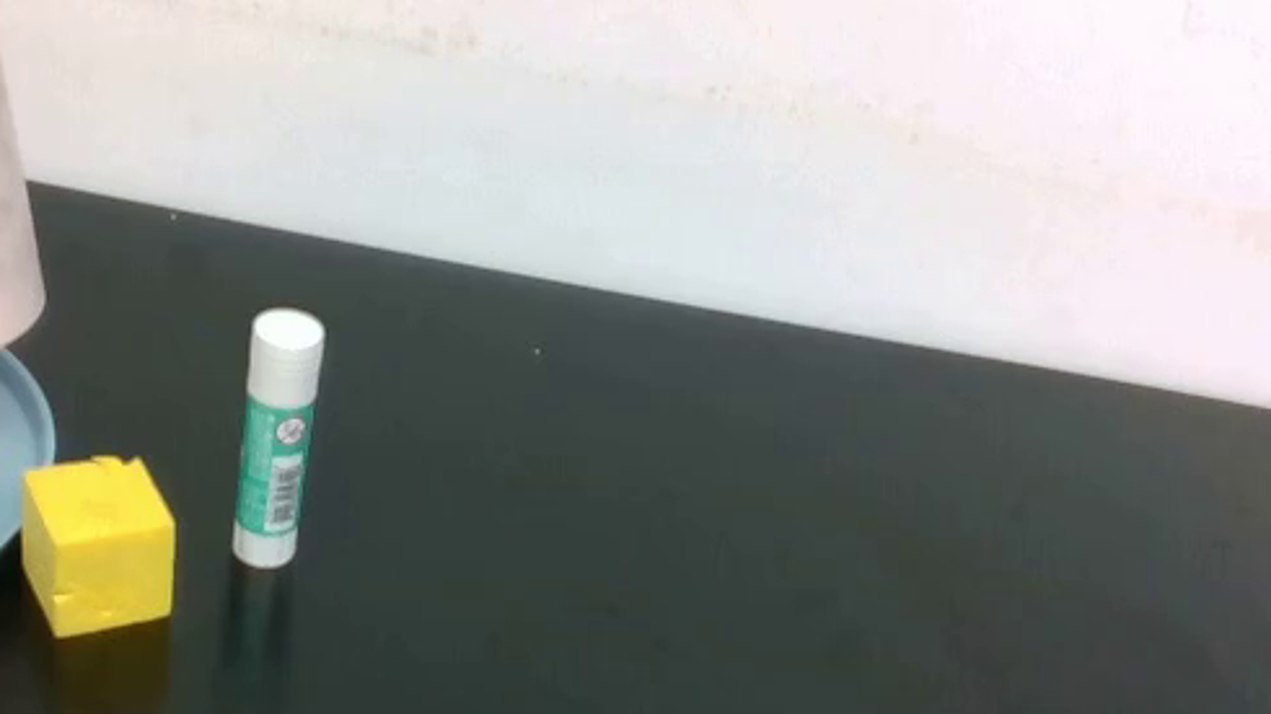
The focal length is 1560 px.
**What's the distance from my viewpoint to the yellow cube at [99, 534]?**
36.8 cm.

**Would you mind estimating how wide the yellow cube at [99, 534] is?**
4.0 cm.

